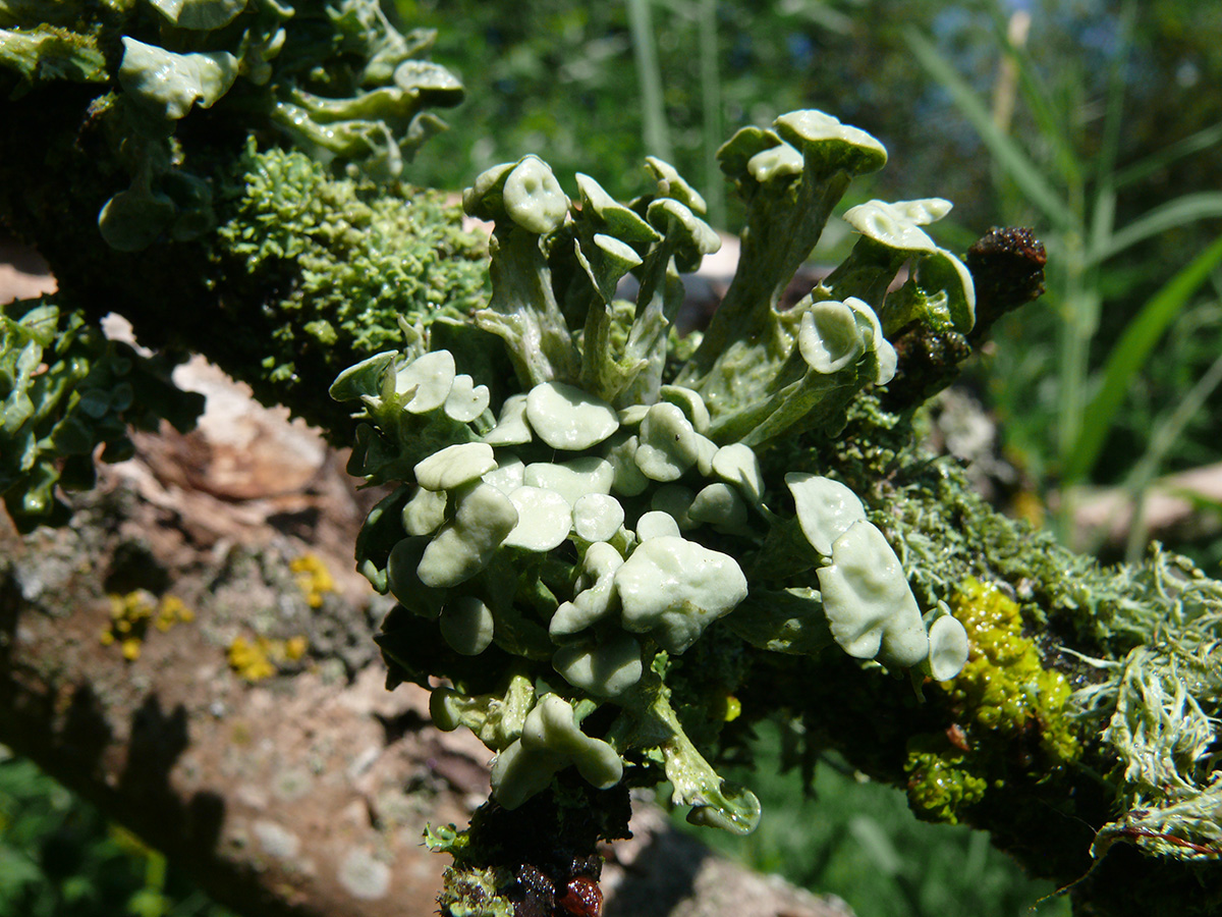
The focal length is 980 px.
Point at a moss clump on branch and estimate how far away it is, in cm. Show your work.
Position in the image: (337, 265)
Opposite edges: (215, 258), (487, 273)
Size in the image = sqrt((487 - 215)^2 + (273 - 258)^2) = 272 px
Real size ≈ 2.1 cm
Distance = focal length * real size / size in the image = 980 * 2.1 / 272 = 7.6 cm
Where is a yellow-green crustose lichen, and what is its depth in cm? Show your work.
Position in the image: (1008, 672)
Opposite edges: (961, 587), (1057, 760)
Size in the image = sqrt((1057 - 961)^2 + (760 - 587)^2) = 198 px
Real size ≈ 1.4 cm
Distance = focal length * real size / size in the image = 980 * 1.4 / 198 = 6.9 cm
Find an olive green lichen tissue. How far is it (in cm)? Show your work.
Position in the image: (630, 475)
Opposite edges: (523, 802), (733, 142)
Size in the image = sqrt((733 - 523)^2 + (802 - 142)^2) = 693 px
Real size ≈ 4.4 cm
Distance = focal length * real size / size in the image = 980 * 4.4 / 693 = 6.2 cm
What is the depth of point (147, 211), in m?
0.070
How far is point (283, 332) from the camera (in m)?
0.075
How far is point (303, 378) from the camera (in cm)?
7.7
